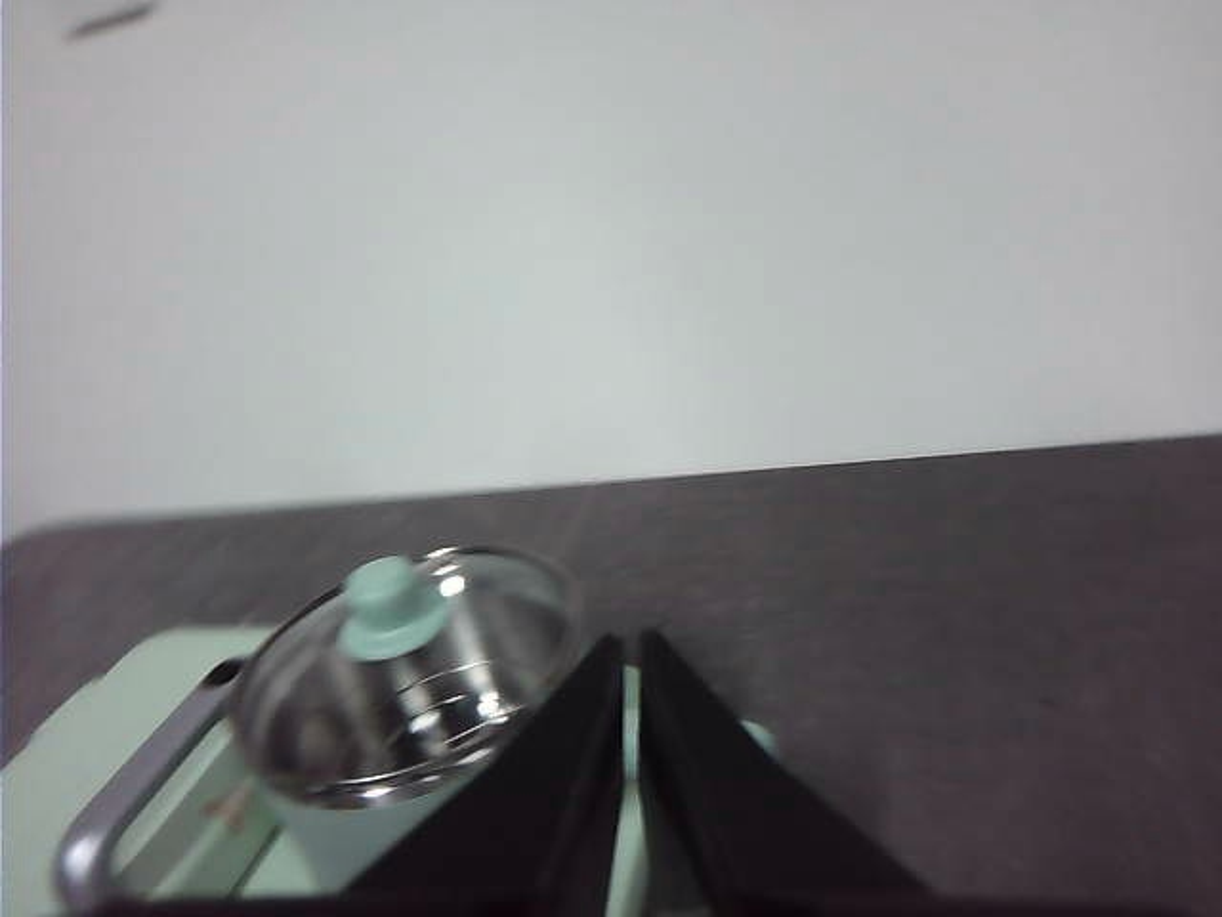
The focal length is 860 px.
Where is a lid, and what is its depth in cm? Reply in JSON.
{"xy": [396, 682], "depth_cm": 37.9}
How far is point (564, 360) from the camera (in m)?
0.780
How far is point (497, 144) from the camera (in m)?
0.702
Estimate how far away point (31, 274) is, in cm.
86.3
